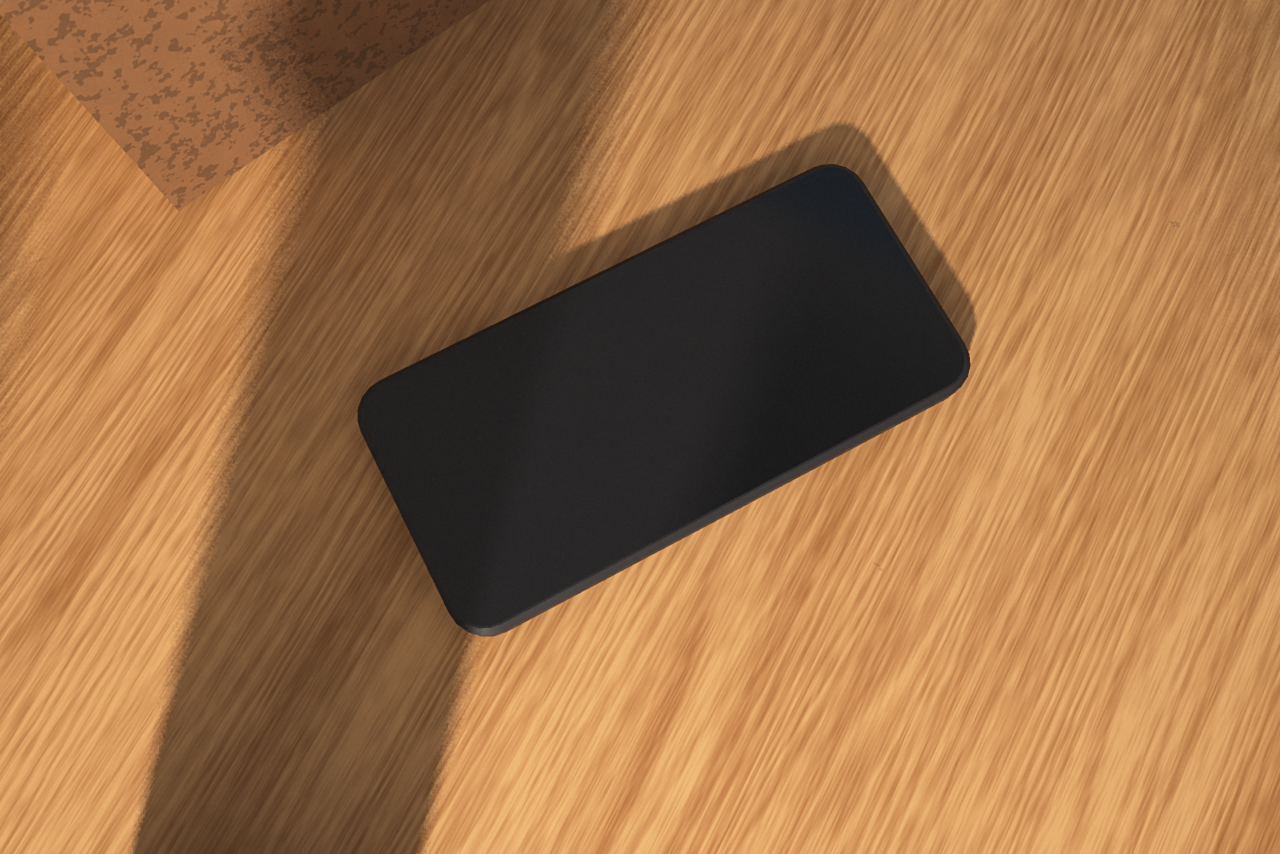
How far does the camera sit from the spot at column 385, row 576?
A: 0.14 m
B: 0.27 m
B
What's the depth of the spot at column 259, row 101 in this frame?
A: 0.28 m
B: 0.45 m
A
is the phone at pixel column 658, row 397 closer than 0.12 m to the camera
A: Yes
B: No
B
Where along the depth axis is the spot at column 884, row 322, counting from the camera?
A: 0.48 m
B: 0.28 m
B
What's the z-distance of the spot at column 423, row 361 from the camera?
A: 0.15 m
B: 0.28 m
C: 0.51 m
B
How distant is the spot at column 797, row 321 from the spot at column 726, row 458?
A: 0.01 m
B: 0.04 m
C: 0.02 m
B
